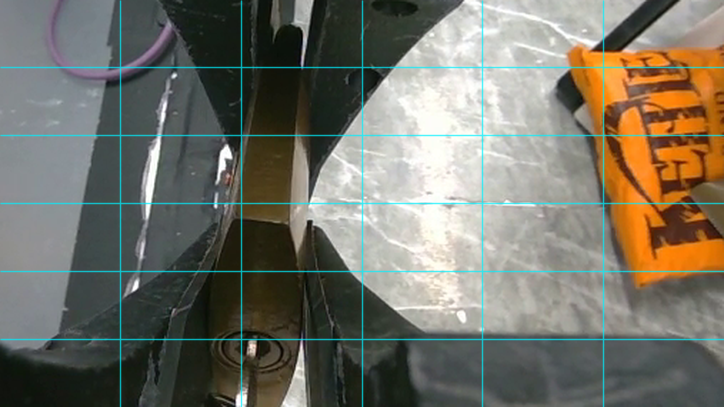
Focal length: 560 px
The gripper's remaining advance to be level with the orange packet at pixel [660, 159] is 15.6 cm.
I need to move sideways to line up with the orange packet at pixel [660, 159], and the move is 24.7 cm to the right.
